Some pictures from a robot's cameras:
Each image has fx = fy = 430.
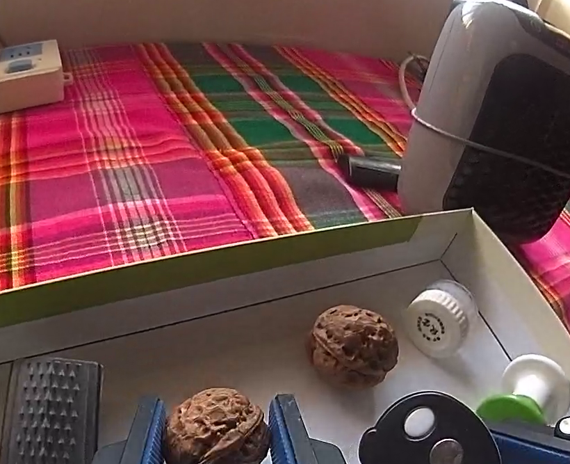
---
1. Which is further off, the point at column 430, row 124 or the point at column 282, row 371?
point at column 430, row 124
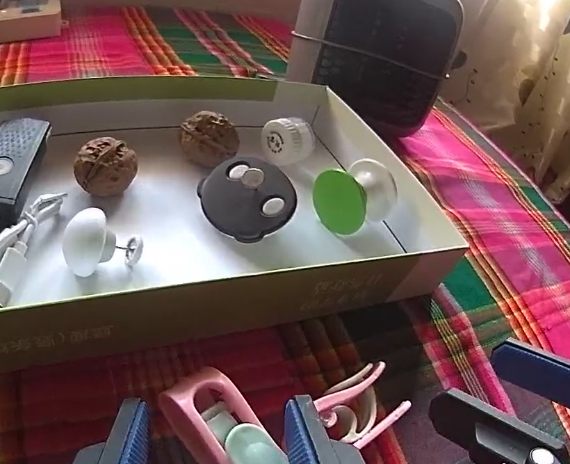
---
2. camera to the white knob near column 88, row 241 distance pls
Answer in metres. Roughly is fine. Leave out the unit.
0.14
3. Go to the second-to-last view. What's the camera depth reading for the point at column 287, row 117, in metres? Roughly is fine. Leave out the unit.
0.30
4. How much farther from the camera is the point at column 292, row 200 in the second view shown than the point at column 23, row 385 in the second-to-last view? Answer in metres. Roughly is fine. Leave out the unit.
0.10
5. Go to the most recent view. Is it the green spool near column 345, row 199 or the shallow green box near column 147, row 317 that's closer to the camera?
shallow green box
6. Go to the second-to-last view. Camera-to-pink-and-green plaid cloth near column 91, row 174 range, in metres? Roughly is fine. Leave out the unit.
0.20
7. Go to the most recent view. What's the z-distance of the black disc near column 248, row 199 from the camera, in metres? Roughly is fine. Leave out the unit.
0.19
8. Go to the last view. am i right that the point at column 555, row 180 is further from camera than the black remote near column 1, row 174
Yep.
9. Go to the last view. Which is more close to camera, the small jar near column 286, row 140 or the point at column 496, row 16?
small jar near column 286, row 140
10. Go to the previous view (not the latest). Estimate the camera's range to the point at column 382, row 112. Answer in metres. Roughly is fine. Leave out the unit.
0.35
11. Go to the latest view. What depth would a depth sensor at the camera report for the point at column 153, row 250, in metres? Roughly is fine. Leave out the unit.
0.17
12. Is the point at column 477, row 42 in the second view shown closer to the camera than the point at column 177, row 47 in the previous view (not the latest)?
Nope.
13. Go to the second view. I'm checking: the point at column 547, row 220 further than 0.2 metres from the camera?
Yep.
